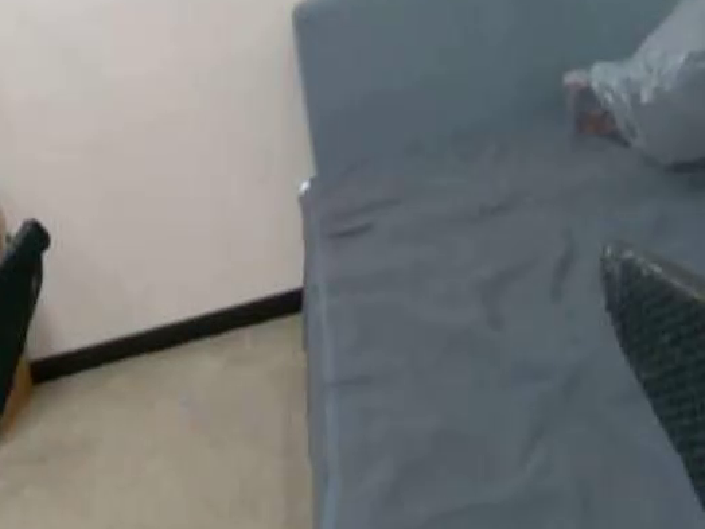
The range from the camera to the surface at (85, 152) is 150.2 cm.
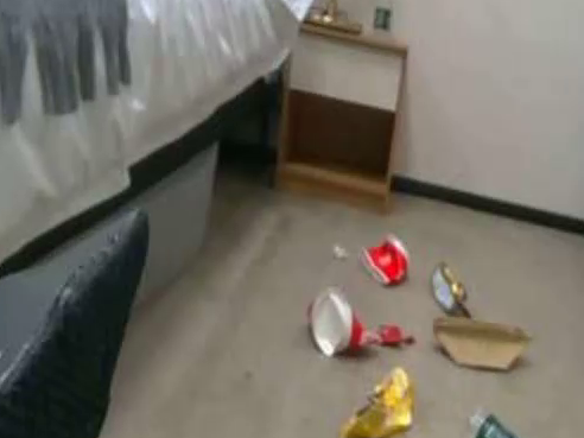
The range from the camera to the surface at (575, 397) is 113.7 cm.
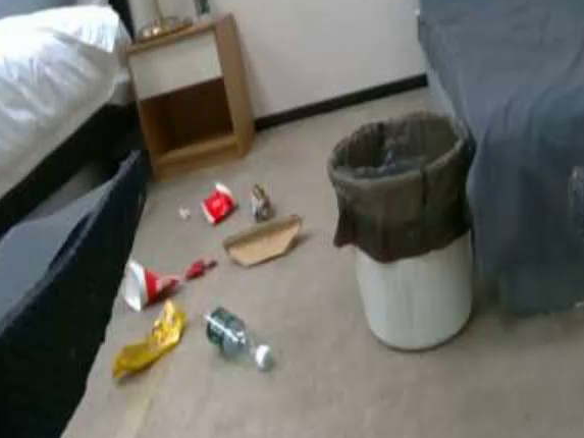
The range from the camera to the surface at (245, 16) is 215.2 cm.
